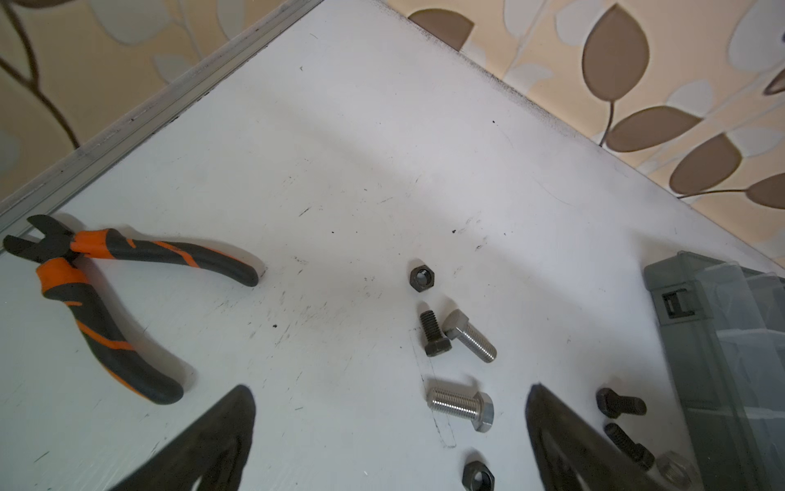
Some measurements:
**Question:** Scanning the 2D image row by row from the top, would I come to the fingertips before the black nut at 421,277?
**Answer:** no

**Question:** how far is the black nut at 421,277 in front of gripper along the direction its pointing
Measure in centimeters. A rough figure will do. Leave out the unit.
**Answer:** 16

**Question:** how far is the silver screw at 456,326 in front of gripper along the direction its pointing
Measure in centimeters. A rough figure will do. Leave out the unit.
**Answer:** 12

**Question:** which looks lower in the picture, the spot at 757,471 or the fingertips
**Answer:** the spot at 757,471

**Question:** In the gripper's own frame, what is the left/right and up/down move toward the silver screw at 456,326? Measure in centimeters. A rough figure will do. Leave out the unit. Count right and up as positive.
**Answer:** [6, -7]

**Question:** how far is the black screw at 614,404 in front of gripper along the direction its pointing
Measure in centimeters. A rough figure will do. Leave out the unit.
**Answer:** 10

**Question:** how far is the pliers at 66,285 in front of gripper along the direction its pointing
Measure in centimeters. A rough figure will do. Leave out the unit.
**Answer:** 9

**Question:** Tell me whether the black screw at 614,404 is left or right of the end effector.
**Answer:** right

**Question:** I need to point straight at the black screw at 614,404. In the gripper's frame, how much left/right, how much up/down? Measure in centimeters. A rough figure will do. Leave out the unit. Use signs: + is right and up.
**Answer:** [21, -15]

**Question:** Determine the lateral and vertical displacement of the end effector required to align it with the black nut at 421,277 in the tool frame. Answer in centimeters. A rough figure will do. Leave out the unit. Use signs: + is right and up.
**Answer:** [3, -5]

